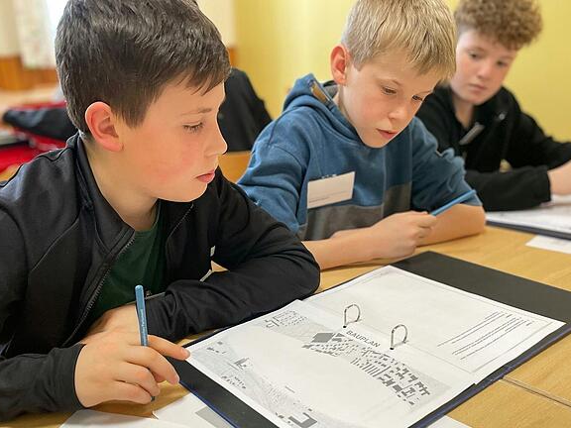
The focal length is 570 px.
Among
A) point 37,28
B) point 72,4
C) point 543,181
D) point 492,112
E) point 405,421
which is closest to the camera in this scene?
point 405,421

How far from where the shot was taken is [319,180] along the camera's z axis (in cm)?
123

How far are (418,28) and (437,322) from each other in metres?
0.59

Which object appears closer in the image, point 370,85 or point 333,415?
point 333,415

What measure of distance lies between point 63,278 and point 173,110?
28cm

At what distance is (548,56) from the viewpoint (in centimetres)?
266

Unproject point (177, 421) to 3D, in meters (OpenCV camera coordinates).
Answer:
(-0.12, 0.23, 0.63)

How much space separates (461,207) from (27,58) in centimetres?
363

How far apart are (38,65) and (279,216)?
11.7ft

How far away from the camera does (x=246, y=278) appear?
0.91 metres

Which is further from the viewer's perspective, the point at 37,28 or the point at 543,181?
the point at 37,28

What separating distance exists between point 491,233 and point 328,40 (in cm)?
296

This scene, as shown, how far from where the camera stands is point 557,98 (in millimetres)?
2684

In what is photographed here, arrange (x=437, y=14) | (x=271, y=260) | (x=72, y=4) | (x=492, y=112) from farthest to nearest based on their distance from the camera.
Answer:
(x=492, y=112) > (x=437, y=14) > (x=271, y=260) > (x=72, y=4)

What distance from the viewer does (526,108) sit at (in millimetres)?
2806

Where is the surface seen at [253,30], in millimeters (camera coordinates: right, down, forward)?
(-262, -1493, 4630)

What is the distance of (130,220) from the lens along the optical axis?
0.92 meters

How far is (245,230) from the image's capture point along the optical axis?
3.28 feet

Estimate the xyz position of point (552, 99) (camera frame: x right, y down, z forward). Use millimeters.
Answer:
(1256, -538, 2701)

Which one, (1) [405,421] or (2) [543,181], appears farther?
(2) [543,181]

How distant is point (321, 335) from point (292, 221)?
353 millimetres

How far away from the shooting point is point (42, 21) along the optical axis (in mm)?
3934

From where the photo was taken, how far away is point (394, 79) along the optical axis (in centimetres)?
113
